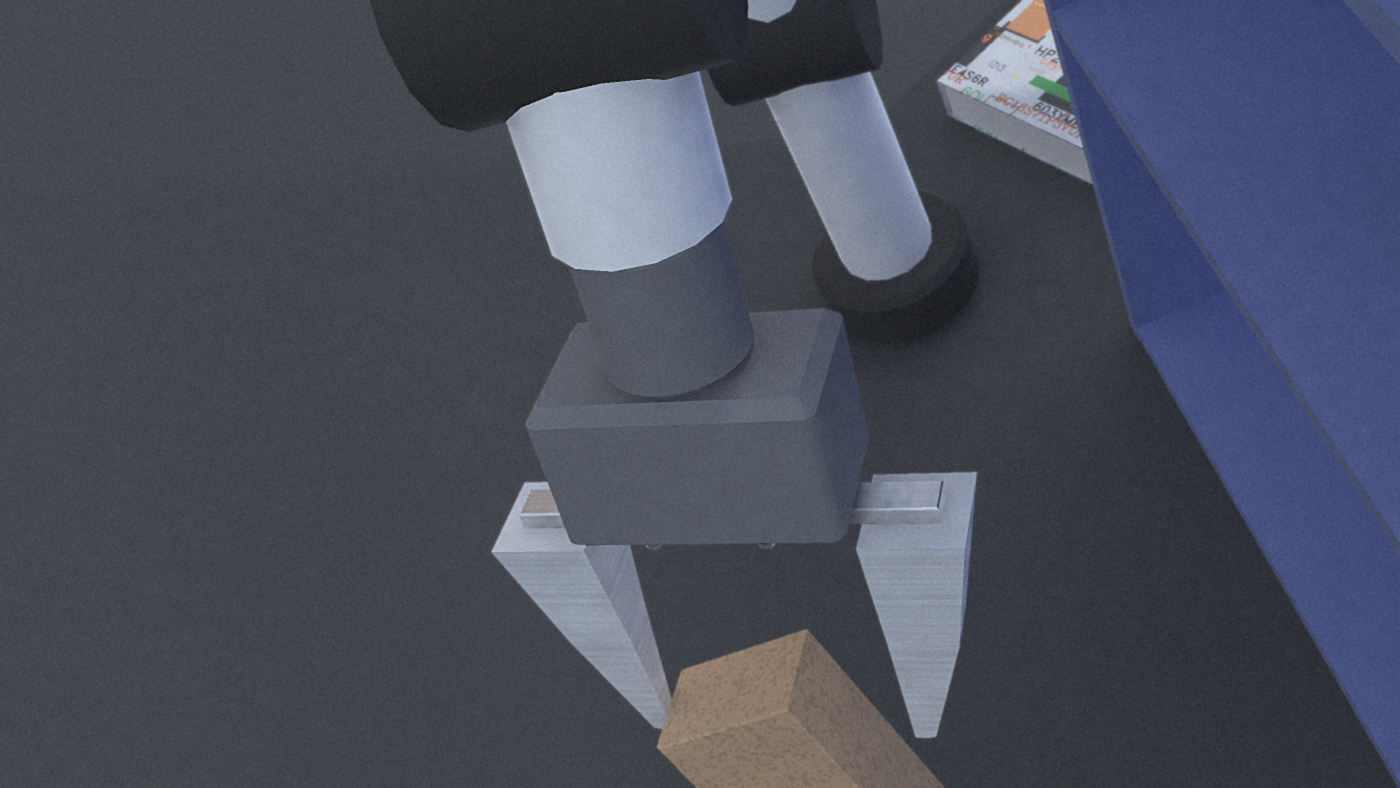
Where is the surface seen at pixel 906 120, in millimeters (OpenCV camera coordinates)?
(120, -160, 920)

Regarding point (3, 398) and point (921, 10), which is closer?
point (921, 10)

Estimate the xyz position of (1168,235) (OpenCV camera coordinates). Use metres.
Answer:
(0.214, -0.072, 0.720)

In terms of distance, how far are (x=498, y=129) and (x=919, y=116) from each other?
300 mm

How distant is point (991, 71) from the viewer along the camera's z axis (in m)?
0.876

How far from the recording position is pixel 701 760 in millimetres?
515

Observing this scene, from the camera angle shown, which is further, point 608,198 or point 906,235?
point 906,235

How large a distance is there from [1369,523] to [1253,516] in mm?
46

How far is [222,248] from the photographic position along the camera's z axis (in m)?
1.100

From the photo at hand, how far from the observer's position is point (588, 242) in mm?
385

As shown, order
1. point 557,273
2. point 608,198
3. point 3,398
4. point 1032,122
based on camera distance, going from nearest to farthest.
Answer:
point 608,198
point 1032,122
point 557,273
point 3,398

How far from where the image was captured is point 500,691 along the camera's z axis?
789 millimetres

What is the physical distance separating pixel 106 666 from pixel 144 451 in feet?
0.512

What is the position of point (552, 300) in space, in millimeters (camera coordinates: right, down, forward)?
(-88, -56, 943)

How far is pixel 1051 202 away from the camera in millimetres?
842

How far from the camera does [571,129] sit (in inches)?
14.37

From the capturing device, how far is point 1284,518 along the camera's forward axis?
0.676 metres

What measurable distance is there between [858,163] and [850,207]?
28mm

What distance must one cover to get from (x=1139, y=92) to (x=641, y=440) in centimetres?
26.0

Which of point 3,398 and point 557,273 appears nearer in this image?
point 557,273

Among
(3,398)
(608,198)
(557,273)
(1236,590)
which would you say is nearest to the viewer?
(608,198)

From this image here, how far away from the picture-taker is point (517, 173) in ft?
3.368

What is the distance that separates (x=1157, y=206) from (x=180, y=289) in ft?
2.240
